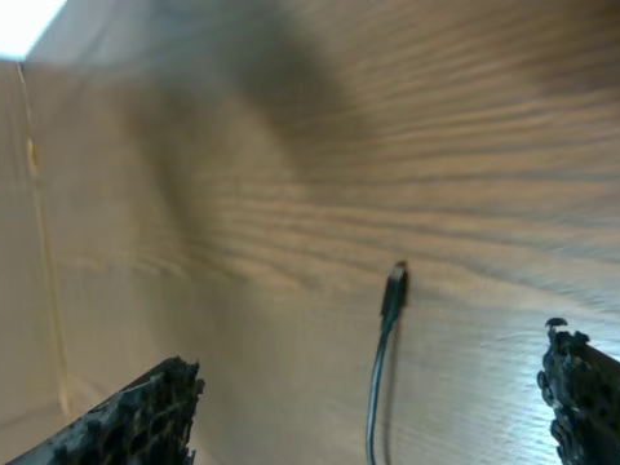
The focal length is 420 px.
(1) whats the distance to the charger @ x=384, y=339 from the gripper fingers
(a) 9.4 cm (b) 14.7 cm (c) 23.1 cm
Solution: b
